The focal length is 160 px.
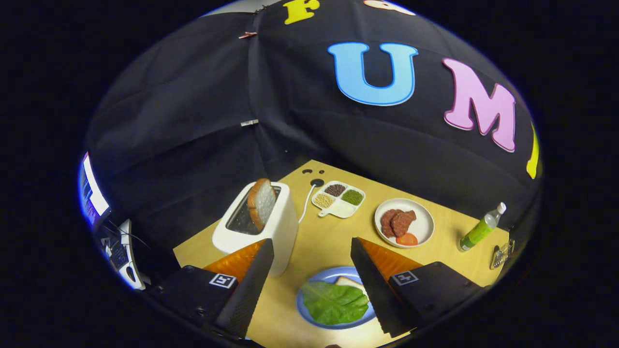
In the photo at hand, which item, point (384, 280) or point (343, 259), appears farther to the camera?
point (343, 259)

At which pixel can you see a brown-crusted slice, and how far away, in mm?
[261, 202], 271 mm

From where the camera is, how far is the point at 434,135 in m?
0.41

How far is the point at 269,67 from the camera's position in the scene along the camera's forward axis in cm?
62.2

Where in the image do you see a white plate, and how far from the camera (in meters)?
(424, 227), 0.396 meters

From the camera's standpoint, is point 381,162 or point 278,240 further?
point 381,162

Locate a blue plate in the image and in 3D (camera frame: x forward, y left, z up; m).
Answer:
(323, 277), at (0.291, -0.021, -0.247)

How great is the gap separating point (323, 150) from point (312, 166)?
0.377ft

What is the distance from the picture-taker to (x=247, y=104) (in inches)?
29.48

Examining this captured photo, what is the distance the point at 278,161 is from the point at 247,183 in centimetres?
25.6

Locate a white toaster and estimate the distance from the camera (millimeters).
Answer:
(278, 232), 278 millimeters

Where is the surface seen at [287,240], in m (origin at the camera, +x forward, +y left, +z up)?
(0.334, 0.060, -0.158)

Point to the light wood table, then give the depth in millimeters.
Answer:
(329, 237), 416 millimeters

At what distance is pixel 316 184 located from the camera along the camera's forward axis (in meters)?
0.61

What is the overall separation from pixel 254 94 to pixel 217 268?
37.24 inches

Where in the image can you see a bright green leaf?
(333, 303)

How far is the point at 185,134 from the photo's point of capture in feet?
1.77

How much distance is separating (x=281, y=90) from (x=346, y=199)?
0.69m

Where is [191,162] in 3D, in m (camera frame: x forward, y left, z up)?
(0.619, 0.617, 0.106)

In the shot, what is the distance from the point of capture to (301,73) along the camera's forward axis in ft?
1.87

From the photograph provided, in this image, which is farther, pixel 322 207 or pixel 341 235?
pixel 322 207

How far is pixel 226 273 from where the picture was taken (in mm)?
74

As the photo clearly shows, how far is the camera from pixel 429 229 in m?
0.38
